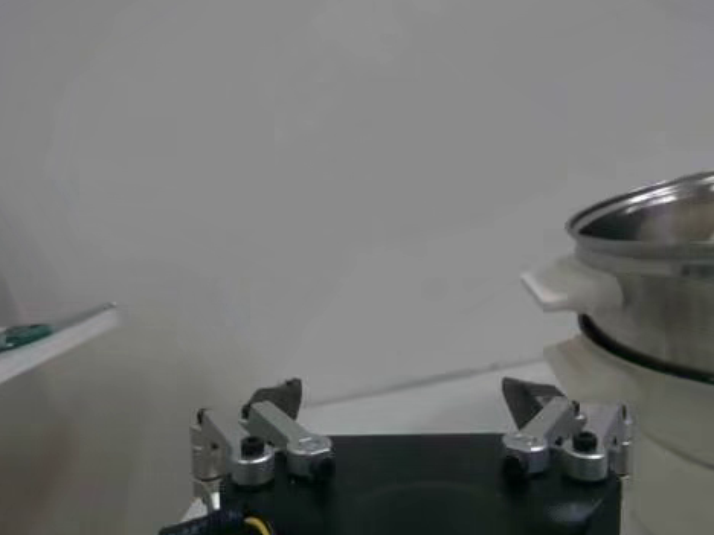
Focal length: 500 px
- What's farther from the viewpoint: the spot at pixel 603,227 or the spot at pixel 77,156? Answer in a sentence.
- Between the spot at pixel 603,227 and the spot at pixel 77,156, the object deeper in the scene is the spot at pixel 77,156.
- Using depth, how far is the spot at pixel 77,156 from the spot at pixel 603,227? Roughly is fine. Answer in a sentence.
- In the real scene, the spot at pixel 77,156 and the spot at pixel 603,227 are separated by 673 millimeters, point to point.
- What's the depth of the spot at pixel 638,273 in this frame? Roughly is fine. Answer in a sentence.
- The camera is separated from the spot at pixel 638,273 by 264 millimeters.
